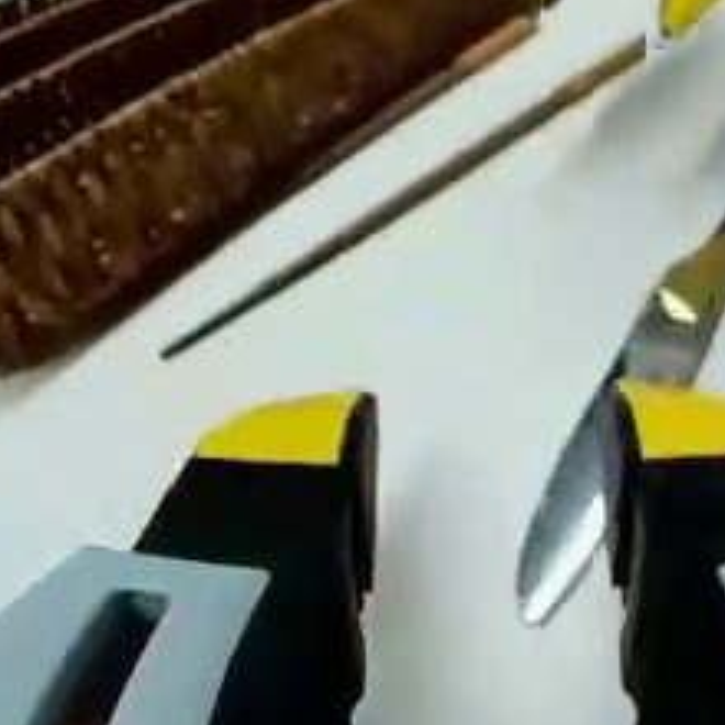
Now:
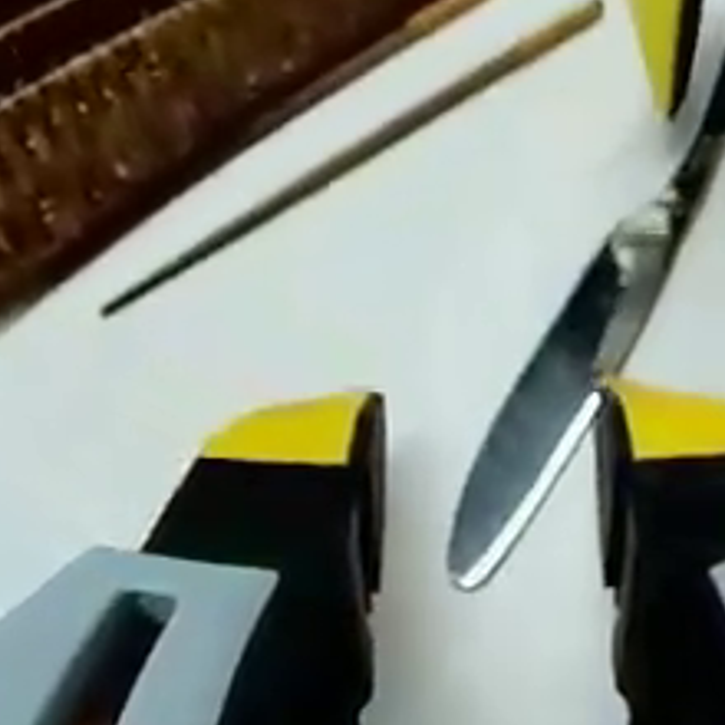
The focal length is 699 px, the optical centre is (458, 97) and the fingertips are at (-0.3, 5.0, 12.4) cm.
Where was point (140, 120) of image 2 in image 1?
[198, 165]
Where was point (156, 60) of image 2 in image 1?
[210, 103]
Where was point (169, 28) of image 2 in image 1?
[224, 72]
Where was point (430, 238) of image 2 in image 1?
[487, 281]
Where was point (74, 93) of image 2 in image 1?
[128, 136]
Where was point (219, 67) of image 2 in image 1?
[274, 111]
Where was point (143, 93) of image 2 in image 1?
[200, 139]
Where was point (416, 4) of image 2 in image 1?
[464, 43]
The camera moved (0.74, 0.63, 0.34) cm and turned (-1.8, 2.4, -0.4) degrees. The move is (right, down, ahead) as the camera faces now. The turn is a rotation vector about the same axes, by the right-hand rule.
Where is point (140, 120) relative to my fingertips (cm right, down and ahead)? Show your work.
In image 1: (198, 165)
Lens distortion: too large to triangulate
Estimated depth ≈ 19.7 cm
Right of the camera ≈ -9.7 cm
Down from the camera ≈ 0.7 cm
From the fingertips = (right, down, depth) - fingertips = (-9.7, 0.7, 19.7) - (-0.3, 5.0, 12.4) = (-9.4, -4.3, 7.3) cm
Would the fingertips close on that exact spot? no
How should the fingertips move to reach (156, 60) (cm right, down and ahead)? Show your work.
In image 1: (210, 103)
Lens distortion: too large to triangulate
Estimated depth ≈ 19.8 cm
Right of the camera ≈ -9.2 cm
Down from the camera ≈ -1.1 cm
From the fingertips = (right, down, depth) - fingertips = (-9.2, -1.1, 19.8) - (-0.3, 5.0, 12.4) = (-8.9, -6.1, 7.4) cm
Would the fingertips close on that exact spot? no
